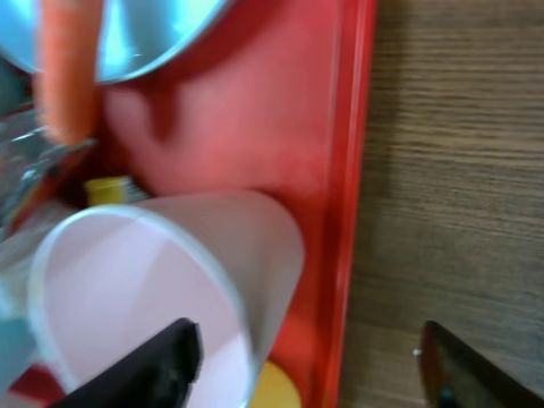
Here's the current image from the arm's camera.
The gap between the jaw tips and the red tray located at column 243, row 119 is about 11.3 centimeters.
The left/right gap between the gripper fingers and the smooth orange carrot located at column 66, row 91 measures 9.7 centimeters to the left.
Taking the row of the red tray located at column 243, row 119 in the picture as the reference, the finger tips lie below it.
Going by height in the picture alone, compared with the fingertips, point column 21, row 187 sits higher.
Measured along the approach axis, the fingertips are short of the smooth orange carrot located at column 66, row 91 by 8.0 centimeters.
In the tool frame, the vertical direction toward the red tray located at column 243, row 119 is up.
